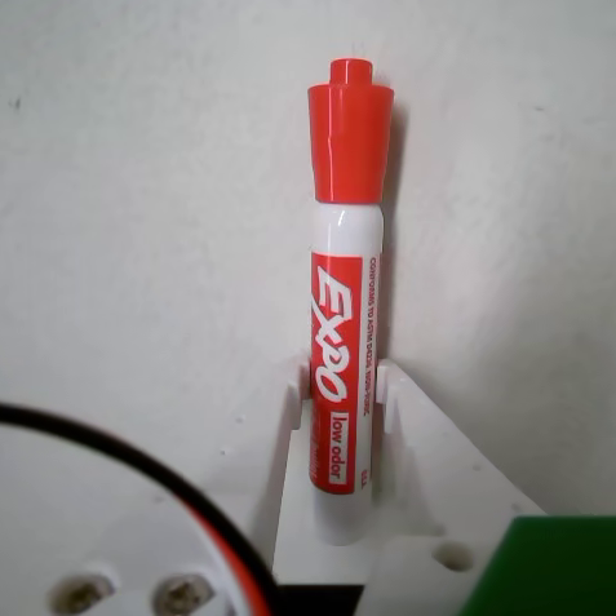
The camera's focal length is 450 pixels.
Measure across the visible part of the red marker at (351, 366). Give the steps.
Actual span ≈ 14.7 cm
Edge pixels: (351, 60), (351, 541)
Span in pixels = 541 - 60 = 481 px
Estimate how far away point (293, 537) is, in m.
0.177
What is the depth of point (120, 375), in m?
0.161
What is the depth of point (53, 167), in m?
0.139
